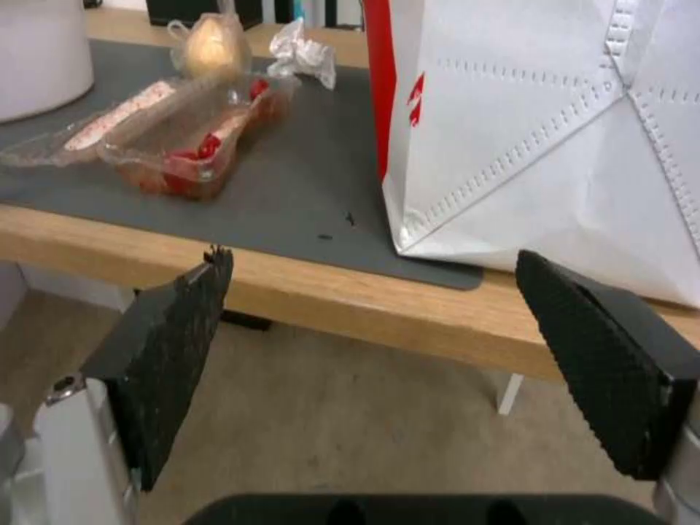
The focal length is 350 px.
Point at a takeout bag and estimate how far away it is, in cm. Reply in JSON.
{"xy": [538, 122], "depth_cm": 18.9}
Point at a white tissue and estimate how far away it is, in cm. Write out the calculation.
Position in the image: (300, 55)
Opposite edges: (270, 43), (334, 57)
Apparent size = √((334 − 270)² + (57 − 43)²) = 66 px
Real size ≈ 9.5 cm
Distance from the camera = focal length × real size ÷ apparent size = 350 × 9.5 ÷ 66 = 50.4 cm
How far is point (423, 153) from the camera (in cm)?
21.6
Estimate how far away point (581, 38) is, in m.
0.171
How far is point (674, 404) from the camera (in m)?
0.072
